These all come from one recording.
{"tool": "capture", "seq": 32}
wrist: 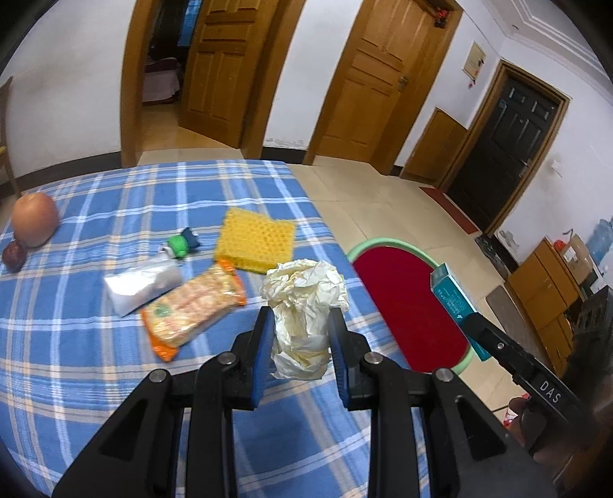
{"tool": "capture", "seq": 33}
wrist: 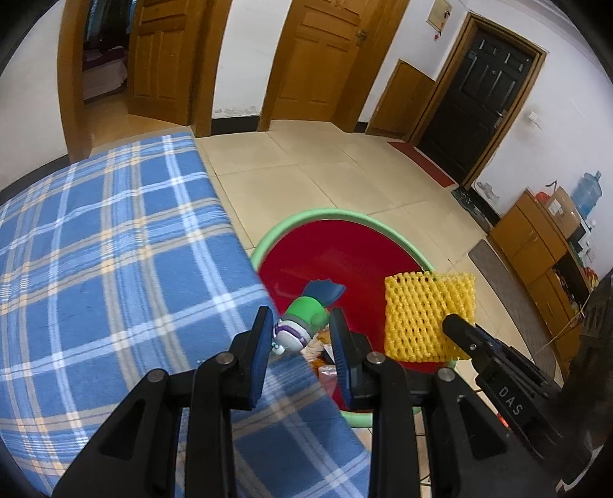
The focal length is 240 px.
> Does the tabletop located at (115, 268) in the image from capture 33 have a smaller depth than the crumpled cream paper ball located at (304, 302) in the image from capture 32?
no
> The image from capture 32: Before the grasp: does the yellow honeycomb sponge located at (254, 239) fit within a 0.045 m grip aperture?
no
